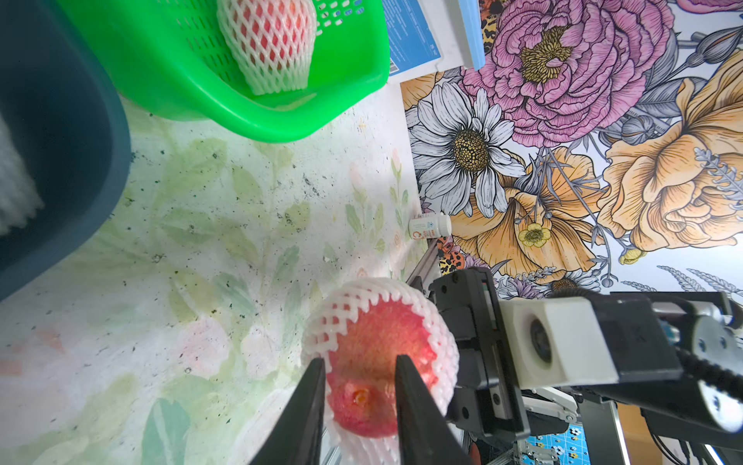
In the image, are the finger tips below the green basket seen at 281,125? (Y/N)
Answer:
Y.
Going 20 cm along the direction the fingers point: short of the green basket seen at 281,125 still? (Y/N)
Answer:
N
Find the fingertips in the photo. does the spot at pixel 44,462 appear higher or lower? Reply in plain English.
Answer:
The spot at pixel 44,462 is lower in the photo.
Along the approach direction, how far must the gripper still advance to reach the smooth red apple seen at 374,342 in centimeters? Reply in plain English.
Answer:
About 1.1 cm along the axis.
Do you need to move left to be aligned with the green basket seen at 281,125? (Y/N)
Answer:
Y
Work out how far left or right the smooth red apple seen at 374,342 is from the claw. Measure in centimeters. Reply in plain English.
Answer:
Roughly 0.4 cm to the right for the smooth red apple seen at 374,342.
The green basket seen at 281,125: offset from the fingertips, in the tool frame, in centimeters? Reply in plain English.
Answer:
In gripper coordinates, the offset from the fingertips to the green basket seen at 281,125 is 4.0 cm to the left, 7.1 cm up and 7.3 cm forward.
